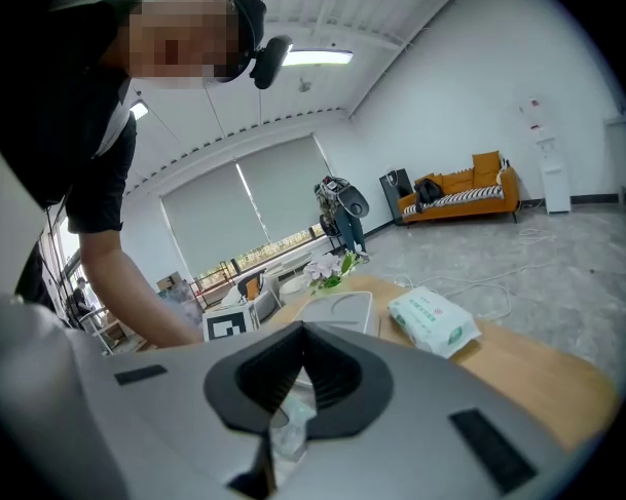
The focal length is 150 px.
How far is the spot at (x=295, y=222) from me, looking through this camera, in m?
It's roughly 3.138 m from the lens.
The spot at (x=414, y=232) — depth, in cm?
About 228.3 cm from the camera.
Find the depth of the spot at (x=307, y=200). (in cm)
Depth: 315.7 cm.
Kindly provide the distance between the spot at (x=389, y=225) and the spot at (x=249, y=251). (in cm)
It's about 319.9 cm.
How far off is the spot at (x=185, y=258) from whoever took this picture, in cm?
263.0 cm from the camera.
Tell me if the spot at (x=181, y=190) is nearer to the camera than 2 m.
Nope.
